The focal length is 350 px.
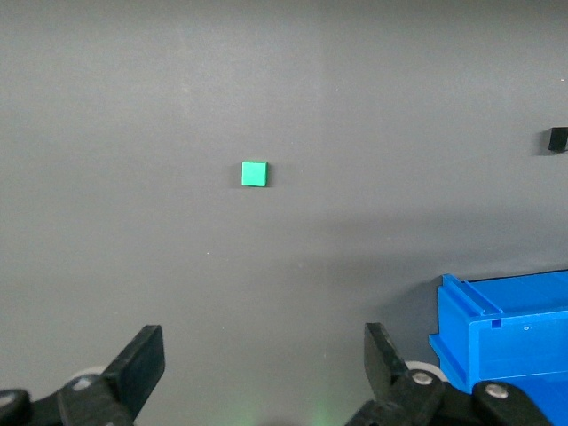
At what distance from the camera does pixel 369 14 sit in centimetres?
49.9

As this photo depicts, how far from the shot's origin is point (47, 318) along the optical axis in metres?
0.624

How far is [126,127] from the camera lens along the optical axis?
0.541 meters

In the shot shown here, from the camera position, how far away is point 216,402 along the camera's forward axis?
0.664m

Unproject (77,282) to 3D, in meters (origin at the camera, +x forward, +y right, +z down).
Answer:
(0.606, -0.372, 0.117)

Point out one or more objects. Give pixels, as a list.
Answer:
- black cube [556,138]

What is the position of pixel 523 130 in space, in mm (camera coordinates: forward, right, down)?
(535, 371, -135)

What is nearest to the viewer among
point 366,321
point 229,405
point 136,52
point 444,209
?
point 136,52

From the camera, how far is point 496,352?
0.626 m

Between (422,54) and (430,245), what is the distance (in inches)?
11.92

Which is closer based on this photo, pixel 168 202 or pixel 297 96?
pixel 297 96

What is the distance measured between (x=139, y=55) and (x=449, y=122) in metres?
0.487

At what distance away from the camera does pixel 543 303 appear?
1.577 feet

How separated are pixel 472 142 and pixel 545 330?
0.371 metres

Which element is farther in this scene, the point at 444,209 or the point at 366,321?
the point at 366,321

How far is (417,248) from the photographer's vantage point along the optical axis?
0.583 meters

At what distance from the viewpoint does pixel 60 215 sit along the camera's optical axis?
577 mm

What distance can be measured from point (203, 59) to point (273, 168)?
0.639 feet
